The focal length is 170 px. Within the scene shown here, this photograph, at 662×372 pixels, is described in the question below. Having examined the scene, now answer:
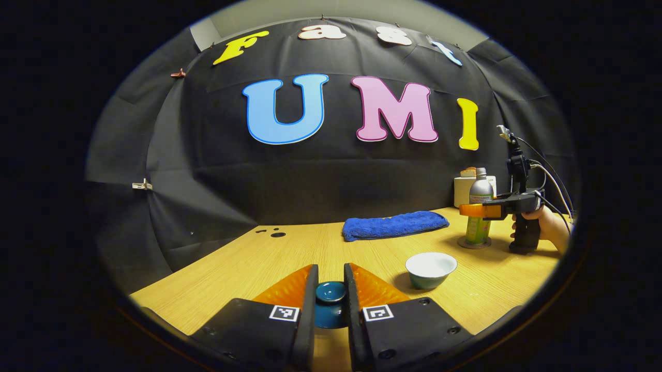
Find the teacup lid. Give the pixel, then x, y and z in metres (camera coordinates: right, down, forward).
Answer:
(330,294), at (0.001, 0.084, 0.096)

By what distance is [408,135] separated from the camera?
1.861 feet

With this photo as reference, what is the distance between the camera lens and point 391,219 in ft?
1.87

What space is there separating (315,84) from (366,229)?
60.3 cm

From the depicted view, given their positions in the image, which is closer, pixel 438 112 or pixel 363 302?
pixel 363 302

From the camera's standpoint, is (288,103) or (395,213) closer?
(288,103)

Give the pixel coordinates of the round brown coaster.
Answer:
(475, 246)

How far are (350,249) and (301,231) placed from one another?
9.63 inches

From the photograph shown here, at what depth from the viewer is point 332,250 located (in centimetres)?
40.5

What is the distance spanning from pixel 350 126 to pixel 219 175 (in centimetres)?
55.1

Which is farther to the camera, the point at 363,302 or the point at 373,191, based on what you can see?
the point at 373,191

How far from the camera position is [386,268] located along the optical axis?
279 millimetres

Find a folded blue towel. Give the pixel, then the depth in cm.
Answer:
(395, 225), 48.4 cm

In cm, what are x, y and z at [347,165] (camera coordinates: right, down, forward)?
(6.7, -10.6, 59.4)

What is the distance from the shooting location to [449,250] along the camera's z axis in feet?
0.94

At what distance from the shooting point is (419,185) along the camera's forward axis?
2.069 feet

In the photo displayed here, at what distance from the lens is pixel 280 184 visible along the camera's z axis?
1.967 ft

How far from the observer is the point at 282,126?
0.53 m

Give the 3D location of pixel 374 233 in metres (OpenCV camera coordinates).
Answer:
(0.134, 0.144, 0.463)

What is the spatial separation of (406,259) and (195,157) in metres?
0.82

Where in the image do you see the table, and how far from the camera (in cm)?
[248,268], 29.1 cm
